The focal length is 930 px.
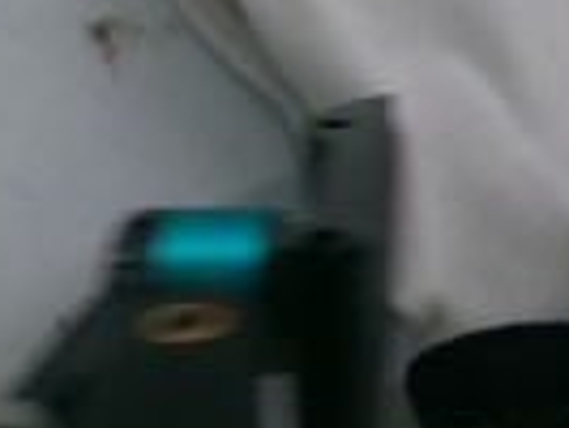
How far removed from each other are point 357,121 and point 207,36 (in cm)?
4.1

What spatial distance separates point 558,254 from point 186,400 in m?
0.060

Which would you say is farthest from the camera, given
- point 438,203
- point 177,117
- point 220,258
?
point 177,117

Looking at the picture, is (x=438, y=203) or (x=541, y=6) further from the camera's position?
(x=541, y=6)

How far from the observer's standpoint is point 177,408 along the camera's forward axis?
6.3cm

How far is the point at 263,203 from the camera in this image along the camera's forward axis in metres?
0.127

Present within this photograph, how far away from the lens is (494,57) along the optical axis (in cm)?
13.2

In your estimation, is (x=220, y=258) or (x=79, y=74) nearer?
(x=220, y=258)

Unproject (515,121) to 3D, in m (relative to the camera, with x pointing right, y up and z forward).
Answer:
(0.032, 0.013, 0.124)

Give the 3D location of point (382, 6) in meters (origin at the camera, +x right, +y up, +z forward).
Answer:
(0.015, 0.030, 0.134)

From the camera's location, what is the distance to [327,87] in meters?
0.116

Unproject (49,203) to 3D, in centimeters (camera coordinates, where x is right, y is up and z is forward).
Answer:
(-2.9, 0.2, 12.3)

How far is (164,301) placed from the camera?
7.5 centimetres

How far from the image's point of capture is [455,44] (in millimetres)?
132

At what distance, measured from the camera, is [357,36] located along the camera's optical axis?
0.124 meters

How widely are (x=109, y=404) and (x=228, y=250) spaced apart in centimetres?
2.0

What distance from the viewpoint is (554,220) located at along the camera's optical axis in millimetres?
111

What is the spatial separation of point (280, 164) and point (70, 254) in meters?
0.028

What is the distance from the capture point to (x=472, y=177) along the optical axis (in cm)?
11.3

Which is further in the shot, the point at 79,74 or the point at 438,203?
the point at 79,74

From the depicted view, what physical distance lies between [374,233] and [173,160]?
0.057 metres

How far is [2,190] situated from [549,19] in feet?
0.275

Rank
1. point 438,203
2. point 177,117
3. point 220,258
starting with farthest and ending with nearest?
1. point 177,117
2. point 438,203
3. point 220,258
